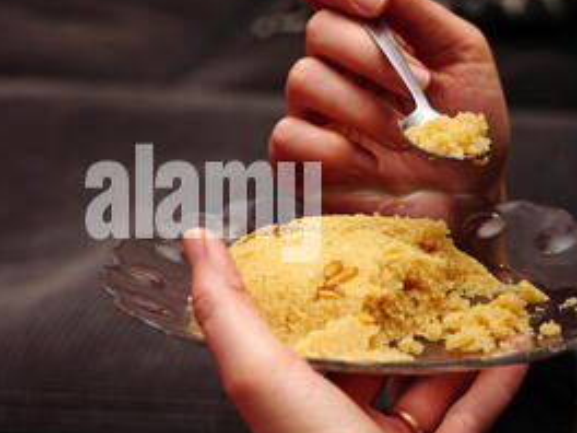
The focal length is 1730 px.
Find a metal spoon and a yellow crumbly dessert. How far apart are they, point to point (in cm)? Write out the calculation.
Metal spoon: pixel (409, 82), depth ≈ 64.5 cm
Yellow crumbly dessert: pixel (377, 289), depth ≈ 58.1 cm
Difference in the image plane ≈ 7.8 cm
Depth difference = 64.5 - 58.1 = 6.4 cm
Straight-line distance = √(difference in the image plane² + depth difference²) = √(7.8² + 6.4²) = 10.1 cm
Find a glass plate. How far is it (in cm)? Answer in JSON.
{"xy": [532, 259], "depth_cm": 64.2}
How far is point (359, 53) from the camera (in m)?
0.650
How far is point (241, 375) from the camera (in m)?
0.522
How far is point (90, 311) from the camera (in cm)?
75.6
